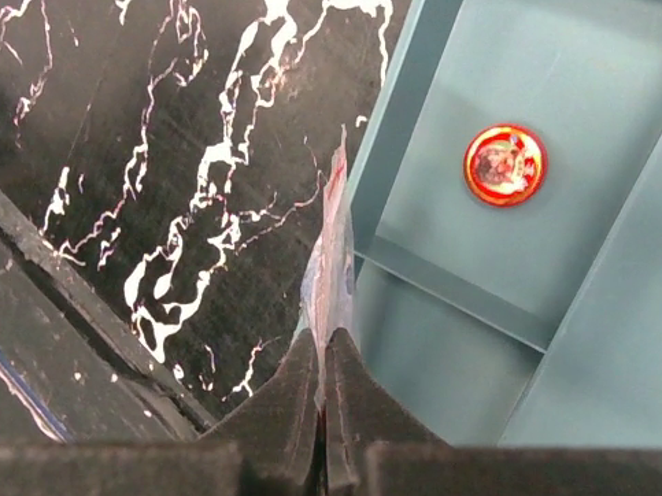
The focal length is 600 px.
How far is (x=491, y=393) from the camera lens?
0.212 meters

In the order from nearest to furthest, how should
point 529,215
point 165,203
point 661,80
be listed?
point 661,80, point 529,215, point 165,203

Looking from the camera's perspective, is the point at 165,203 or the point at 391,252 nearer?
the point at 391,252

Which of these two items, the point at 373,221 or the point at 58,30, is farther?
the point at 58,30

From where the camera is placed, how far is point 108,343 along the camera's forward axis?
0.316 m

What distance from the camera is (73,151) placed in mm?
296

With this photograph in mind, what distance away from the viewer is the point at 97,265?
11.85 inches

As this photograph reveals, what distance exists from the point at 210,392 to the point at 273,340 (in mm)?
49

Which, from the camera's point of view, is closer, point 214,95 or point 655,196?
point 655,196

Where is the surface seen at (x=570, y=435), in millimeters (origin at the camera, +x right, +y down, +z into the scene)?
(82, 64, 201)

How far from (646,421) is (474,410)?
0.183 feet

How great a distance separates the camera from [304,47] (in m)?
0.225

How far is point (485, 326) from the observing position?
0.209 m

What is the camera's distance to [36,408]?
34.4 cm

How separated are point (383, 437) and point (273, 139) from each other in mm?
175

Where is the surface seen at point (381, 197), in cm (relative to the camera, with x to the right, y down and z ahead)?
(1.8, -1.8, 21.5)

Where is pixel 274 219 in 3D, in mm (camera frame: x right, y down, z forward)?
(-23, -11, 245)

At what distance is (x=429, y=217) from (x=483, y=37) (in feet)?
0.203

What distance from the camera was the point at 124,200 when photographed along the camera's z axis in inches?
11.19

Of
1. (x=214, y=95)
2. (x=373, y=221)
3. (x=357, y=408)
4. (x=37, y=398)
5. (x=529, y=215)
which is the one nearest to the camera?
(x=357, y=408)

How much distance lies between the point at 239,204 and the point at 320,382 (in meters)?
0.159

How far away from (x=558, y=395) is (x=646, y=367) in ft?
0.096

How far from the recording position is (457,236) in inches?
8.21
